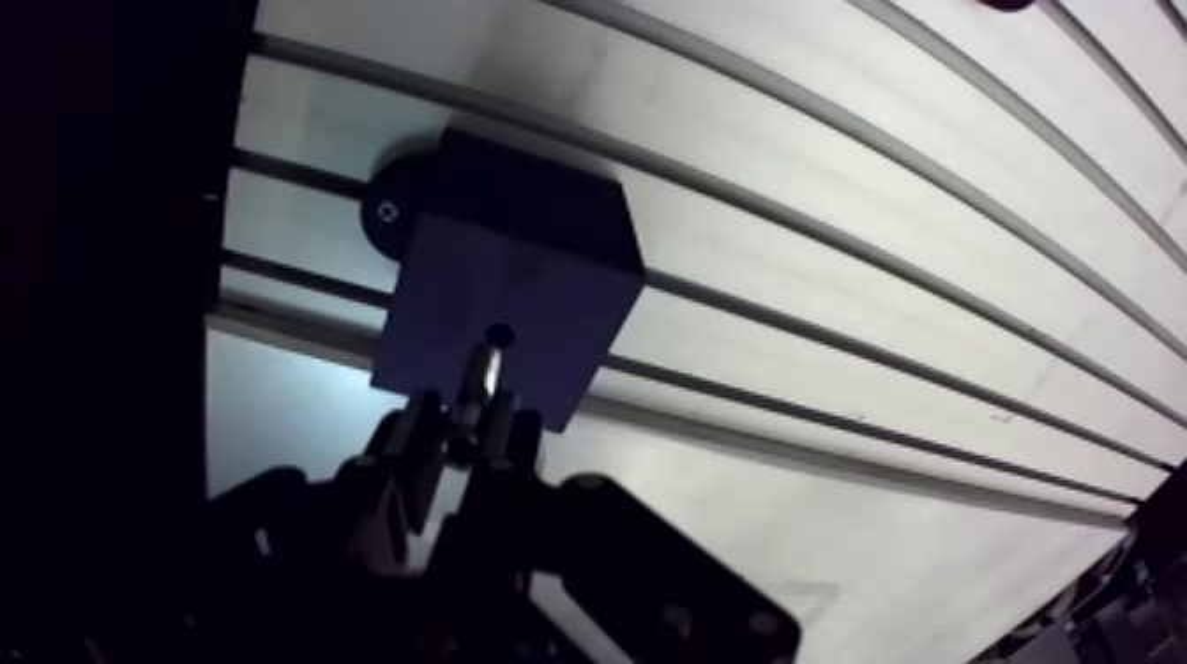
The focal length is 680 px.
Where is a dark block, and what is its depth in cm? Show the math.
Position in the image: (521, 262)
Edge pixels: (407, 255), (622, 322)
Size in the image = sqrt((622 - 407)**2 + (322 - 255)**2) = 225 px
Physical size ~ 7.2 cm
Depth = focal length * physical size / size in the image = 680 * 7.2 / 225 = 21.8 cm
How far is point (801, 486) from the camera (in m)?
0.384
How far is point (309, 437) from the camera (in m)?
0.326
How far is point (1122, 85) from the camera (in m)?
0.242
